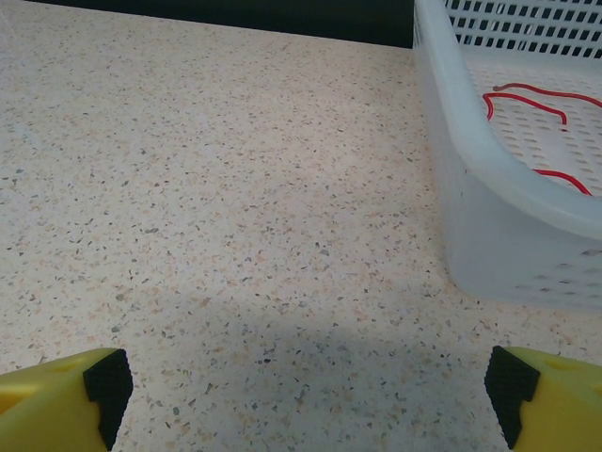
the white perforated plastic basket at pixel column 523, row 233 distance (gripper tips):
82 mm
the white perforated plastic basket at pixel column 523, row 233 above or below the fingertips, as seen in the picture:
above
